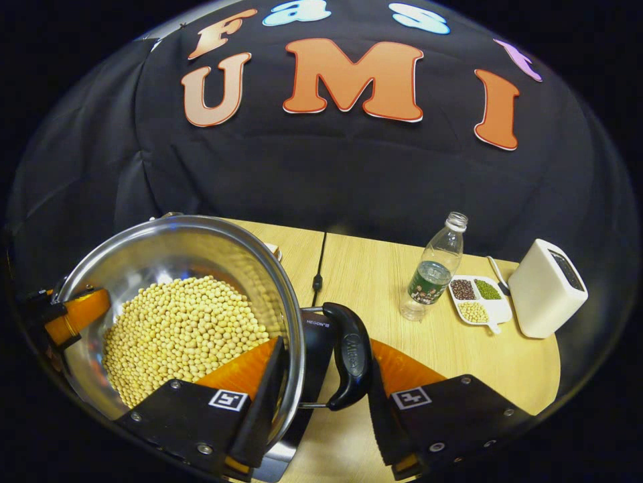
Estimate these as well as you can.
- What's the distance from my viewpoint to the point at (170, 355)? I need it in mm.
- Close to 124 mm.
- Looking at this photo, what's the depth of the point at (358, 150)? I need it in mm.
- It's 490 mm away.
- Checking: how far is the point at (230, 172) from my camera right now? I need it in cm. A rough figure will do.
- Approximately 59 cm.
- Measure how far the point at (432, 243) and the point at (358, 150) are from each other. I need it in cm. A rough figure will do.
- Best guess: 35 cm.
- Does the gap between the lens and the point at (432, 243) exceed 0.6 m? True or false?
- False
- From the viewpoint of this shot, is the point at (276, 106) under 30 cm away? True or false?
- False
